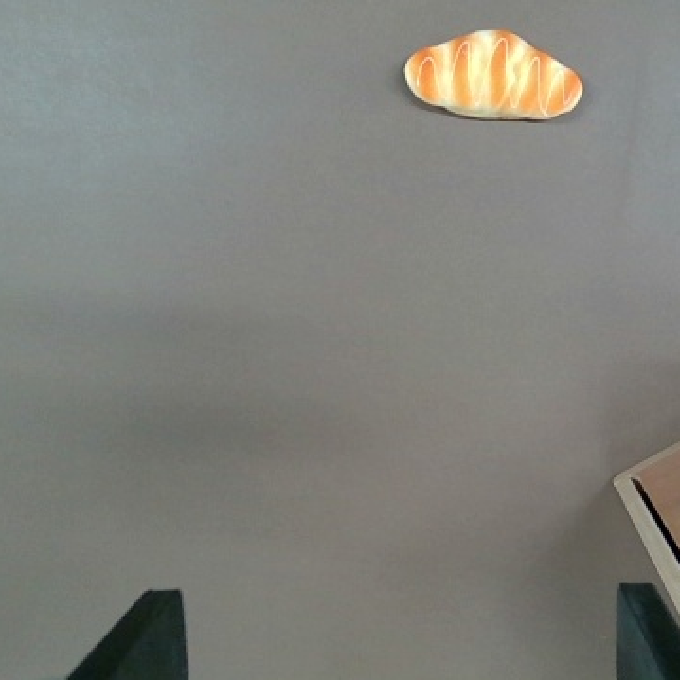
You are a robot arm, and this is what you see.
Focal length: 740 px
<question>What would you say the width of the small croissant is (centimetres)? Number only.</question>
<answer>6.5</answer>
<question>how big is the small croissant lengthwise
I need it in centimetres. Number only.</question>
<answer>13.1</answer>
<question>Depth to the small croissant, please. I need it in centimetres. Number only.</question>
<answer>56.4</answer>
